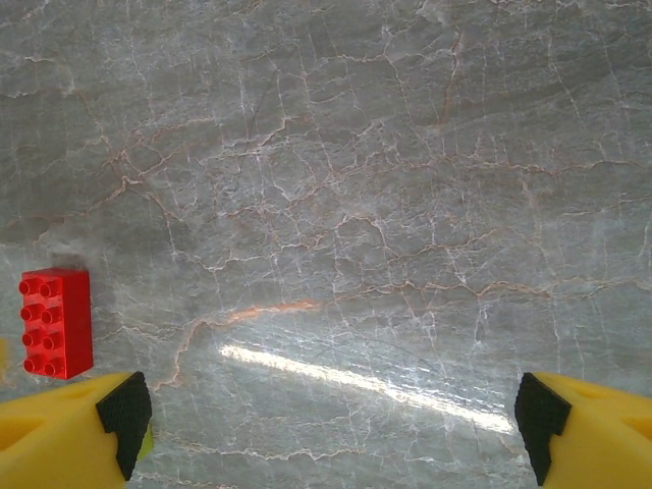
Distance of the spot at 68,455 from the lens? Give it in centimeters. 6.7 cm
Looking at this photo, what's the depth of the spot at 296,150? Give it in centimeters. 20.4 cm
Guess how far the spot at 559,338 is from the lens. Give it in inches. 7.1 in
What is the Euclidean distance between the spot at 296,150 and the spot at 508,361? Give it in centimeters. 14.5 cm
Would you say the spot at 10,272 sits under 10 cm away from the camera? no
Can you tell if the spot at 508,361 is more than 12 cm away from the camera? yes
